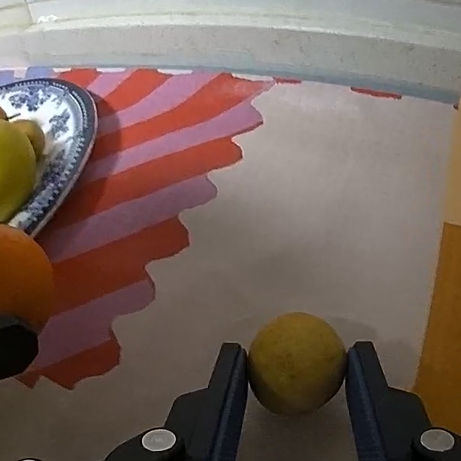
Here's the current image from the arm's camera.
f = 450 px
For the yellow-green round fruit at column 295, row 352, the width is 2.5 cm.
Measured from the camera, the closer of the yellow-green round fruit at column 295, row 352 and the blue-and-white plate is the yellow-green round fruit.
